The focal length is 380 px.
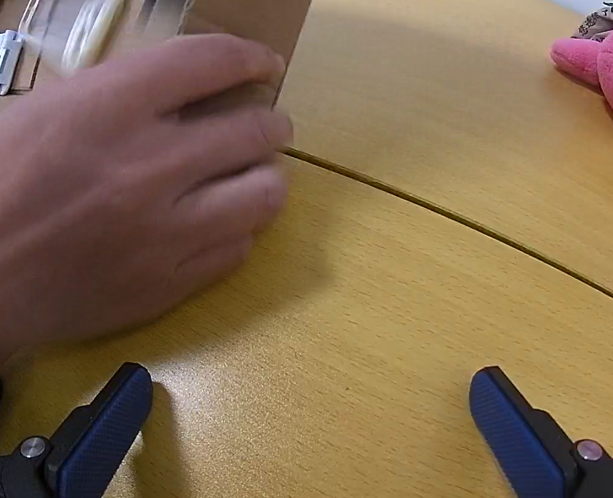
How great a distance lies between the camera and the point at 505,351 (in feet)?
0.373

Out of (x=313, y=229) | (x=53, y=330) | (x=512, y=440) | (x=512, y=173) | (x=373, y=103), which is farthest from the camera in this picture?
(x=373, y=103)

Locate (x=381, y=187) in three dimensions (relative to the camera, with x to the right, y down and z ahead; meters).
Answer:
(0.033, -0.027, 0.163)

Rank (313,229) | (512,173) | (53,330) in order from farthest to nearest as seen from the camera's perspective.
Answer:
(512,173) > (313,229) > (53,330)

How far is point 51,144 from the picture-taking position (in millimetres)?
78

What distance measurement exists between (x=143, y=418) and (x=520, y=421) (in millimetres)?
105

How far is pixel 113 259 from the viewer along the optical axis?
100mm

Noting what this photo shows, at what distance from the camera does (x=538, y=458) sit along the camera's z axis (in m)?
0.063

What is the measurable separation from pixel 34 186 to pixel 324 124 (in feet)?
0.476

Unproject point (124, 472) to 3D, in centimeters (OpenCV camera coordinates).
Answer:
(-5.8, 7.1, 9.4)

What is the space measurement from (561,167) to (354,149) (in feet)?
0.396

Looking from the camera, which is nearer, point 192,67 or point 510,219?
point 192,67

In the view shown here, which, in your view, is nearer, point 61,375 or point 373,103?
point 61,375

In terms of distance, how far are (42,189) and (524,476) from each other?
0.139 meters

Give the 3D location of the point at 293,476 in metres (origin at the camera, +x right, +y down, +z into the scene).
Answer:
(-0.004, 0.065, 0.094)

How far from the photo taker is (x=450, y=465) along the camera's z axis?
0.093m

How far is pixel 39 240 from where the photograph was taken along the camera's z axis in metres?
0.084

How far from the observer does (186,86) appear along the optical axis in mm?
95

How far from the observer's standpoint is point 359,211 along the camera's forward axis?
15.2 cm

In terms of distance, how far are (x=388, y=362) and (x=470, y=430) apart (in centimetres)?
3.5

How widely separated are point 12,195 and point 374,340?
0.382ft

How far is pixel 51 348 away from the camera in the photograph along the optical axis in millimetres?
119

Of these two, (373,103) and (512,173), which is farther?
(373,103)
